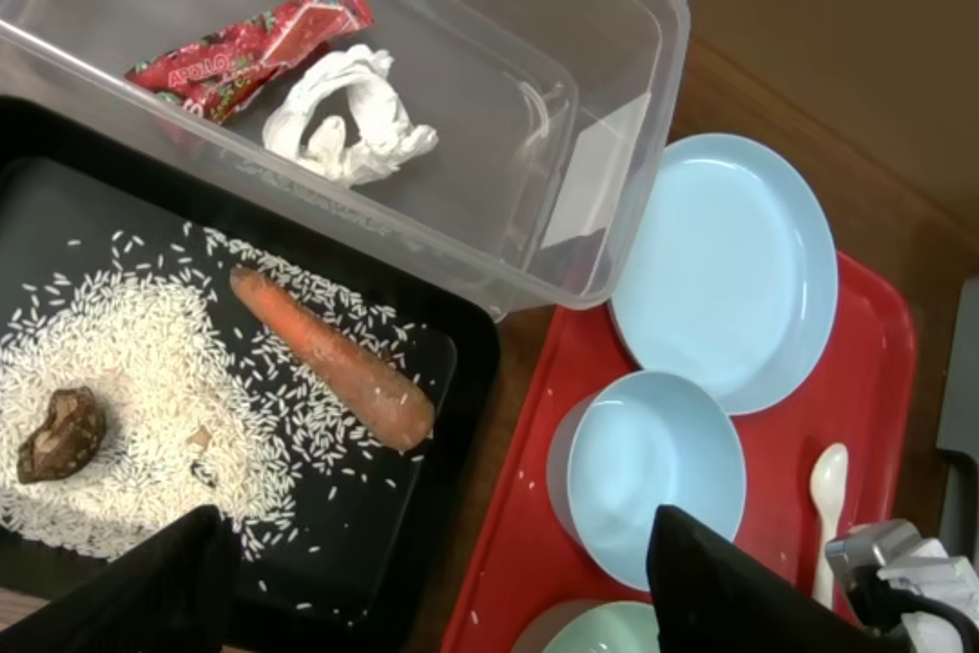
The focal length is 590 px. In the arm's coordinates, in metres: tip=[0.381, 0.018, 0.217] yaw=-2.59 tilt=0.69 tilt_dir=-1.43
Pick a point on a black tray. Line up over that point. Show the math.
Black tray: pixel (20, 182)
Where the gripper would land: (301, 461)
Error right in the picture ≈ -0.141 m
Error up in the picture ≈ 0.133 m
Picture right, in the arm's axes = (cos(yaw), sin(yaw)) = (cos(-2.59), sin(-2.59)) = (-0.852, -0.524)
Picture up, in the arm's axes = (-sin(yaw), cos(yaw)) = (0.524, -0.852)
Move = error right × picture right + error up × picture up = -0.141 × (-0.852, -0.524) + 0.133 × (0.524, -0.852) = (0.190, -0.039) m
Goal = tip + move = (0.381, 0.018) + (0.190, -0.039) = (0.571, -0.021) m
Length of the move = √(0.190² + (-0.039)²) = 0.194 m
Lined up already (within 0.02 m)? 0.194 ≥ 0.02, so no
